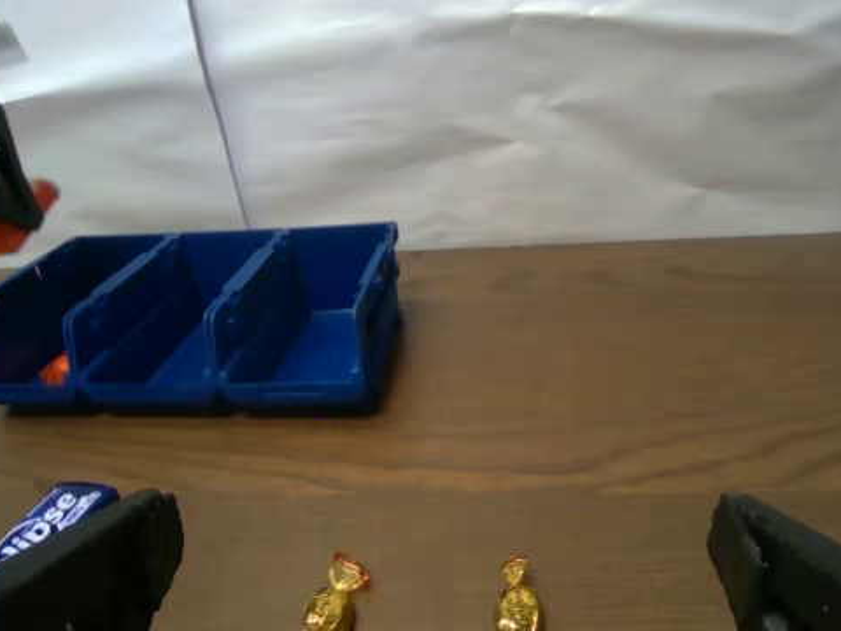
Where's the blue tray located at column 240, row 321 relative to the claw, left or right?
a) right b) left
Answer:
b
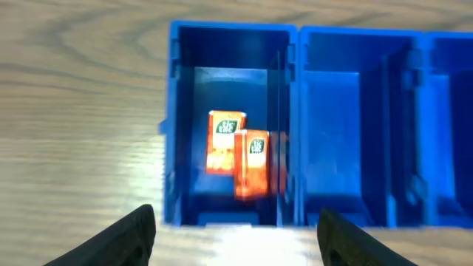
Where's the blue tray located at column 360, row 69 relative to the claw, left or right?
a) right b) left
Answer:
a
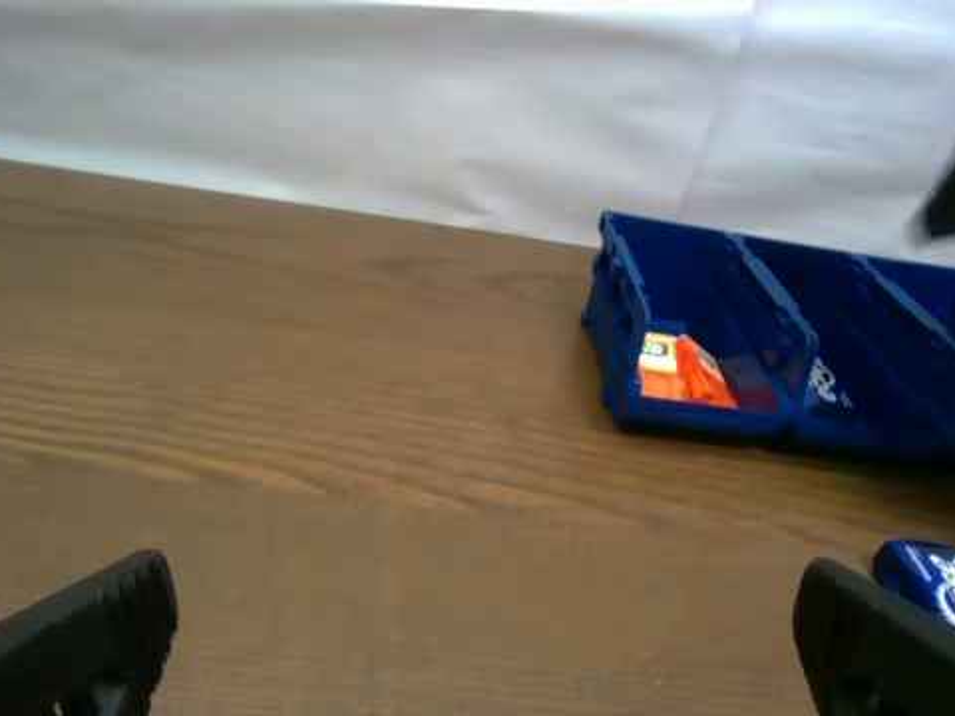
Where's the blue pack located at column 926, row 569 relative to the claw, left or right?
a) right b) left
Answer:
a
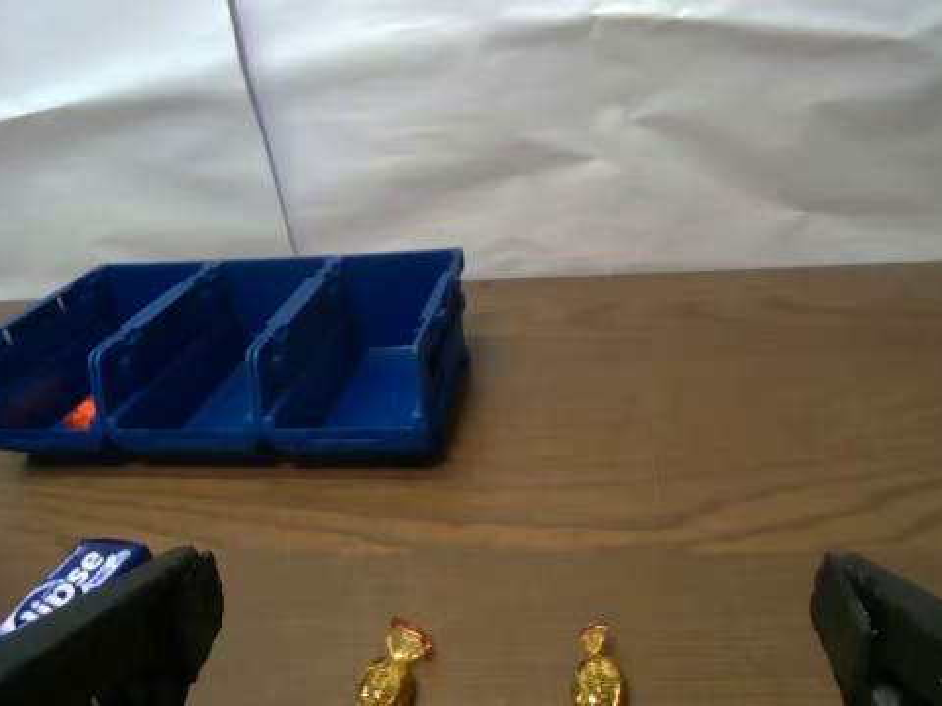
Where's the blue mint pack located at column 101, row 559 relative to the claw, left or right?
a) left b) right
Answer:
a
